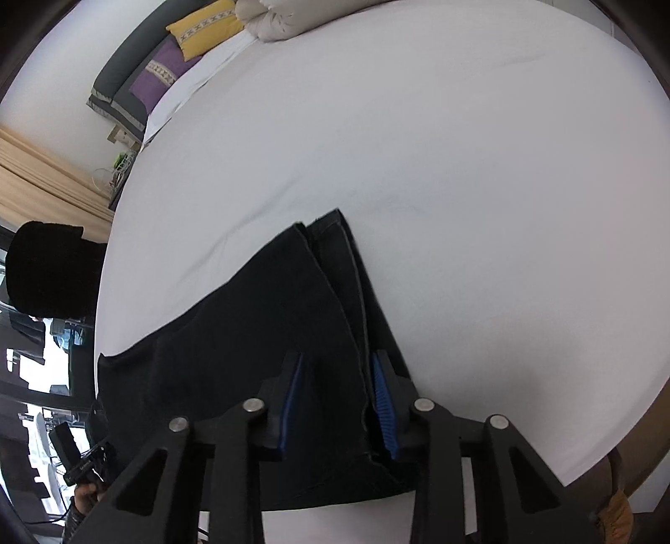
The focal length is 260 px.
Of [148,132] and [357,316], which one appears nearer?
[357,316]

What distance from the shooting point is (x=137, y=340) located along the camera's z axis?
0.335 meters

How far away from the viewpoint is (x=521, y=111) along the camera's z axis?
0.150 metres

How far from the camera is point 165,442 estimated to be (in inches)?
2.32

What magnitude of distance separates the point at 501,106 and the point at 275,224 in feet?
0.840

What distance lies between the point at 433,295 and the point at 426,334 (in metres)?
0.025

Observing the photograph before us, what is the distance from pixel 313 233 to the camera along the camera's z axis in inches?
8.10

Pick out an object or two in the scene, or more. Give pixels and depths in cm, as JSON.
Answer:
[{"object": "white bed", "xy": [461, 147], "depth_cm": 17.2}]

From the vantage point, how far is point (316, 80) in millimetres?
324

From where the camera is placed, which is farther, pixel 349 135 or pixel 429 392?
pixel 349 135

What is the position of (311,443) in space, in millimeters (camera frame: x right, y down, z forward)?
(-14, 98, 145)

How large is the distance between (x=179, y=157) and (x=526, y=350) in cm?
74.9

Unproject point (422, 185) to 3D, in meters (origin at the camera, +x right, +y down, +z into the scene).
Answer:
(0.069, -0.080, 0.181)

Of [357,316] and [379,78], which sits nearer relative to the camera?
[357,316]

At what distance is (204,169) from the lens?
0.391 metres

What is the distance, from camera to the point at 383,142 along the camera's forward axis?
214 millimetres

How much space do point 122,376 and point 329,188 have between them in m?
0.418

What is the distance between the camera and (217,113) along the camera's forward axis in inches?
19.75
